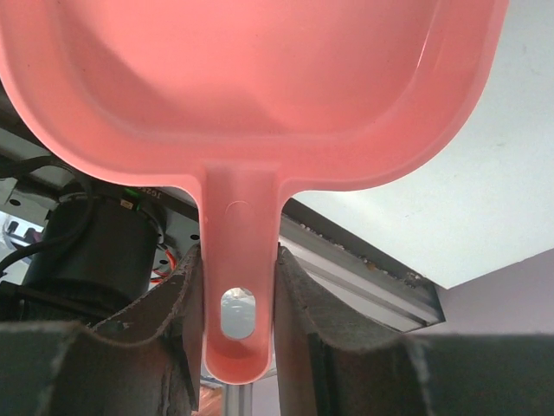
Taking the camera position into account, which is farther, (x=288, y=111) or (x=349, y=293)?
(x=349, y=293)

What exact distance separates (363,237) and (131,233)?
6.13 inches

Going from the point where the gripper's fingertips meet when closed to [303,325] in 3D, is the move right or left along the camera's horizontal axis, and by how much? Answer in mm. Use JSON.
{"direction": "right", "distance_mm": 20}

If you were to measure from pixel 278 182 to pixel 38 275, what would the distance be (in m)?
0.13

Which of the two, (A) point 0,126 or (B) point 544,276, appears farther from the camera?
(B) point 544,276

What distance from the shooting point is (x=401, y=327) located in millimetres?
387

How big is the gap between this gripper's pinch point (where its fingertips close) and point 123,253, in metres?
0.08

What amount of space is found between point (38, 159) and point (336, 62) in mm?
161

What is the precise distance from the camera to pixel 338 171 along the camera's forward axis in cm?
12.6

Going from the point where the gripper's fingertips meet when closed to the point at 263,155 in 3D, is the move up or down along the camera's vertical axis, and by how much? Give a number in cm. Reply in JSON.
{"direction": "up", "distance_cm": 3.5}

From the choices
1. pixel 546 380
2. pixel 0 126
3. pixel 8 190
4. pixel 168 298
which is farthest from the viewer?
pixel 8 190

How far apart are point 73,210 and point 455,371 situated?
204 mm

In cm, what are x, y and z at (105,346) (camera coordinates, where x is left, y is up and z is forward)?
(1.9, -1.5, 4.0)

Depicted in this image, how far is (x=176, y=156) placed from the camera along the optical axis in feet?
0.41

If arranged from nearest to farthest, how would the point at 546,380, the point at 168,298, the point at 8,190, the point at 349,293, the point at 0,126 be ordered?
the point at 546,380 < the point at 168,298 < the point at 0,126 < the point at 8,190 < the point at 349,293

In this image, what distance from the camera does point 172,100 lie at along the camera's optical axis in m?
0.13

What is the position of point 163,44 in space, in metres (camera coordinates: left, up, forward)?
(0.039, 0.056, 0.125)

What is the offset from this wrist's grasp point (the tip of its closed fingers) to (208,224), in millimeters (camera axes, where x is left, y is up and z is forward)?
(8, 11, -25)

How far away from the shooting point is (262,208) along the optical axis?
12.5 cm

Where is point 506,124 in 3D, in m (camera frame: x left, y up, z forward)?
(-0.114, 0.042, 0.196)

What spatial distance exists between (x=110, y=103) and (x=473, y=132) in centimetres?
17.4

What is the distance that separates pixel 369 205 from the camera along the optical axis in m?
0.24

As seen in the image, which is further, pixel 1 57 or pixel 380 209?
pixel 380 209

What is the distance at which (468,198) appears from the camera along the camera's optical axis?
0.784 feet

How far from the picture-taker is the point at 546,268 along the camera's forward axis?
0.33m

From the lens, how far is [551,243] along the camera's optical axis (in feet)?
0.92

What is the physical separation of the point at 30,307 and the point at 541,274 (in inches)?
14.52
